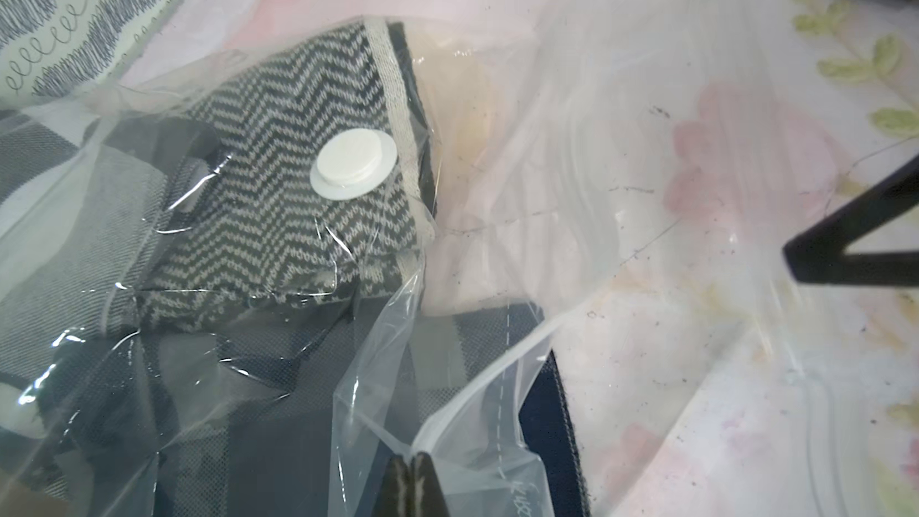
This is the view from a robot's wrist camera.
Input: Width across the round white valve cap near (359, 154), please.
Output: About 6 cm.
